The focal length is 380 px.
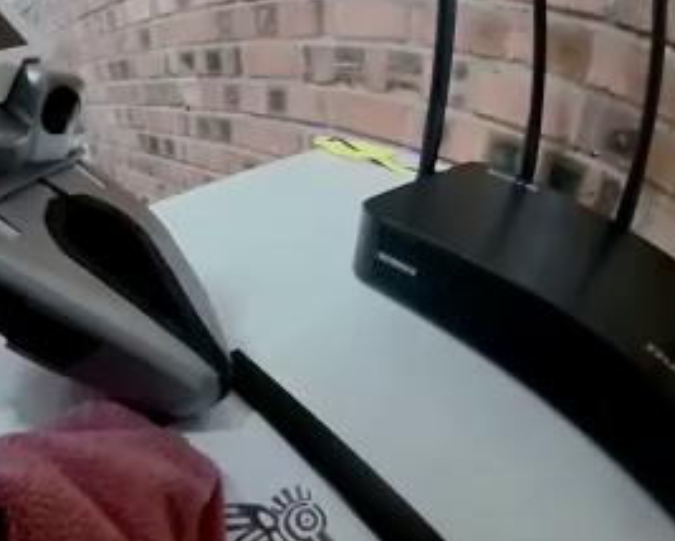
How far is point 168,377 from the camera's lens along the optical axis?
111 mm

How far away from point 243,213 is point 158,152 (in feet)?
2.302

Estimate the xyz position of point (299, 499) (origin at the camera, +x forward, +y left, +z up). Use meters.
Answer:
(0.119, 0.007, -0.076)

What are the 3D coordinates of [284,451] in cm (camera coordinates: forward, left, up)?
(13.3, 1.6, -6.5)

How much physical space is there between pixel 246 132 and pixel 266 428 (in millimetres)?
637

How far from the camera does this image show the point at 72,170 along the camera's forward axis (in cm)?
13.3

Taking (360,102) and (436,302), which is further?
(360,102)

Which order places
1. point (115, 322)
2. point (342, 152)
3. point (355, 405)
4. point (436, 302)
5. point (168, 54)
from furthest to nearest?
point (168, 54) > point (342, 152) > point (436, 302) > point (355, 405) > point (115, 322)

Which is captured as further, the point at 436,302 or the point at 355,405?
the point at 436,302

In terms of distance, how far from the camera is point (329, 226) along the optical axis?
316mm

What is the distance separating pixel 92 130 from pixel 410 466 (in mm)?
1312

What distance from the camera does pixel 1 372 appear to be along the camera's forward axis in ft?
0.472

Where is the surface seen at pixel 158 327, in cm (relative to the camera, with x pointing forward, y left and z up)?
(11.2, 5.5, -1.6)

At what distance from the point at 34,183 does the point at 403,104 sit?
0.468 meters

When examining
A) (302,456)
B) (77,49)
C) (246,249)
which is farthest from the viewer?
(77,49)

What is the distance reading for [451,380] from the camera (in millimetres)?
194

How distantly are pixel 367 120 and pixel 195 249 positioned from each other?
35.5 centimetres

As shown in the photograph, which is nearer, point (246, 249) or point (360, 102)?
point (246, 249)

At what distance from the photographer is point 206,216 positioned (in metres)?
0.317

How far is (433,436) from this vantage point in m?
0.164

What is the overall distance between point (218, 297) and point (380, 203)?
0.355 ft

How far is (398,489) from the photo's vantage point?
13.9cm

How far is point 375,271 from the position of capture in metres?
0.240
